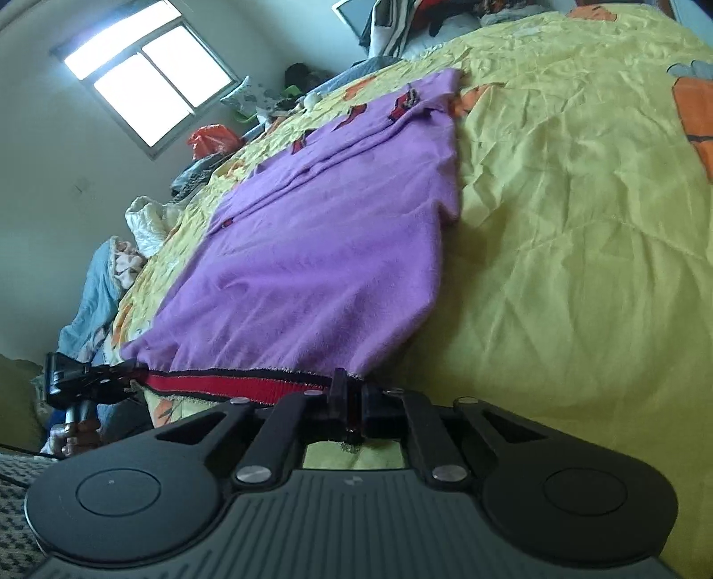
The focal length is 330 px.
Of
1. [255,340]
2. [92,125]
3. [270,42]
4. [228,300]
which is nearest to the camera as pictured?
[255,340]

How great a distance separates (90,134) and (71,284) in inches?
44.52

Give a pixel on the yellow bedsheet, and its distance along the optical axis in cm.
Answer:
(556, 267), 13.0 cm

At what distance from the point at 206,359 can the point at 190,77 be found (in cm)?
299.8

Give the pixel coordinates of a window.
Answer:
[147, 75]

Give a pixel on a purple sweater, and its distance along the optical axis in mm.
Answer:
(311, 249), 234 mm

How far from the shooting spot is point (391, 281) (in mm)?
176

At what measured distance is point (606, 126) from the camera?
0.155m

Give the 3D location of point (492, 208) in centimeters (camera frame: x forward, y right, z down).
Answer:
(17.8, 8.1, -5.3)

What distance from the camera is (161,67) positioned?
1955 mm

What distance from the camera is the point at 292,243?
10.00 inches

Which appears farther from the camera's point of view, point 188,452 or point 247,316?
point 247,316

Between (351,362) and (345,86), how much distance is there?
3.140ft

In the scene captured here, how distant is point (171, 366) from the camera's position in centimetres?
31.3

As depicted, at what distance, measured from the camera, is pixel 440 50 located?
563mm

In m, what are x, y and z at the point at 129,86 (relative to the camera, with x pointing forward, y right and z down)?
(1.803, -1.803, -1.711)

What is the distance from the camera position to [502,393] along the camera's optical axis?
115 millimetres

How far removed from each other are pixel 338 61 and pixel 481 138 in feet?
10.028

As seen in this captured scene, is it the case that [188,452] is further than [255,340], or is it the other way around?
[255,340]

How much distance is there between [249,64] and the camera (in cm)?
244.9
